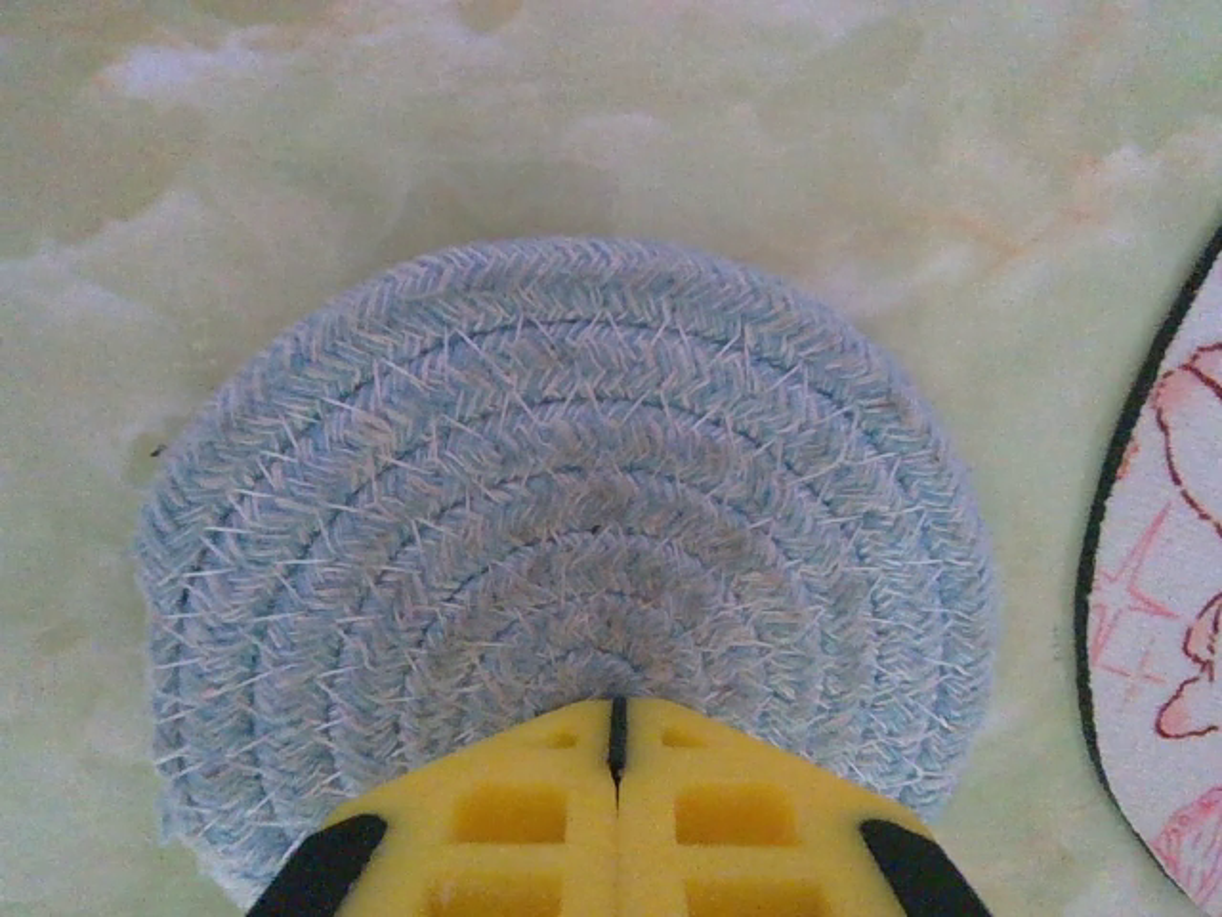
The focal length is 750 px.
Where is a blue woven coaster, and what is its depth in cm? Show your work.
Pixel: (537, 476)
Edges: (147, 601), (969, 495)
Span in pixels = √((969 - 147)² + (601 - 495)²) = 829 px
Physical span ≈ 9.9 cm
Depth = focal length · physical span / span in pixels = 750 · 9.9 / 829 = 9.0 cm
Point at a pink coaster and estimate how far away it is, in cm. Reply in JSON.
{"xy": [1152, 558], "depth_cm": 10.6}
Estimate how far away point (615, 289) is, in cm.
8.1
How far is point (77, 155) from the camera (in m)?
0.073
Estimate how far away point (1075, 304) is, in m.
0.096
